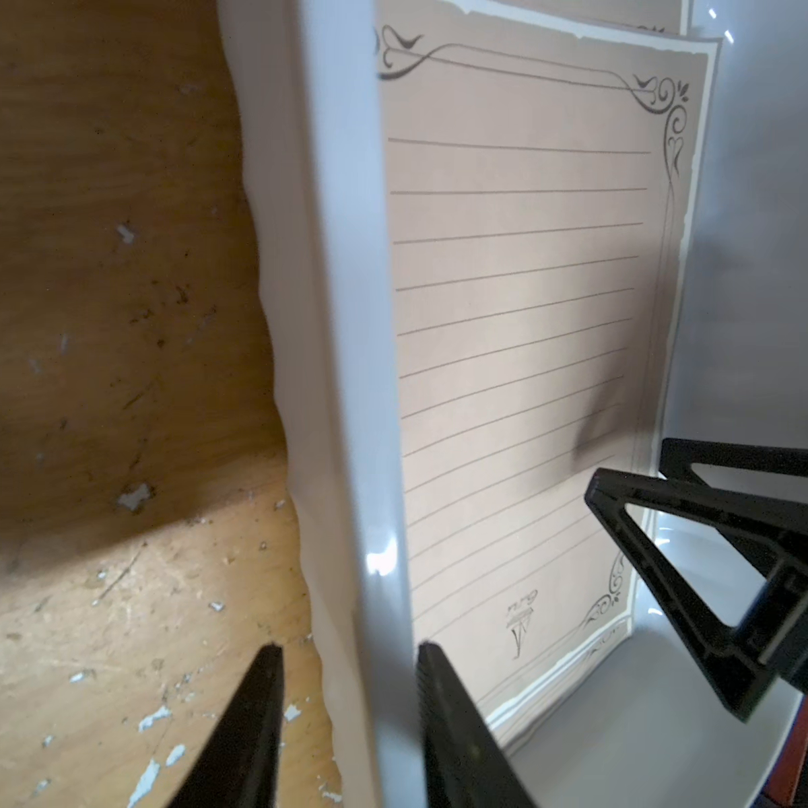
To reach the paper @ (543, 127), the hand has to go right.
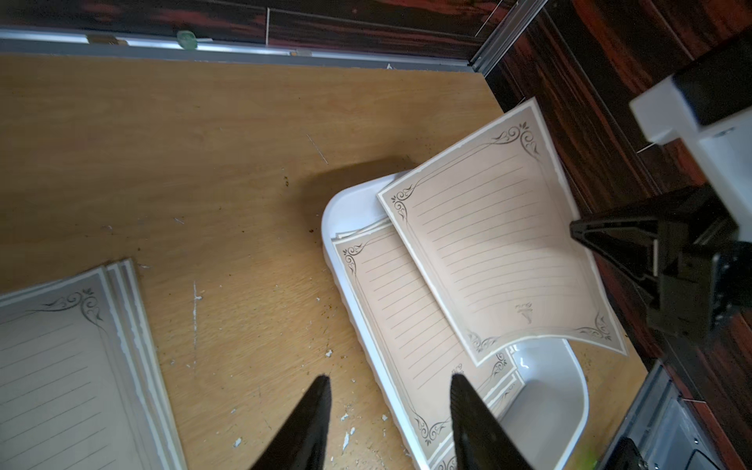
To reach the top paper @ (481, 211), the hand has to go right.
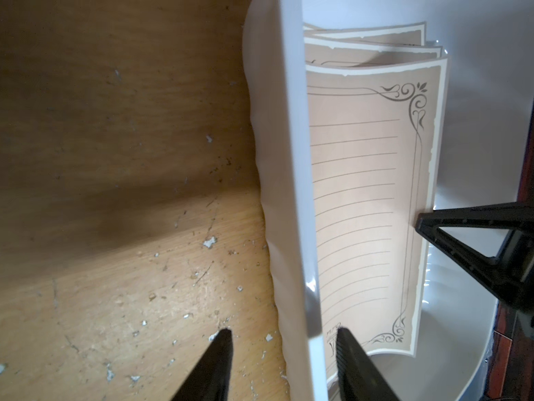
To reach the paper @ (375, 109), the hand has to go right.
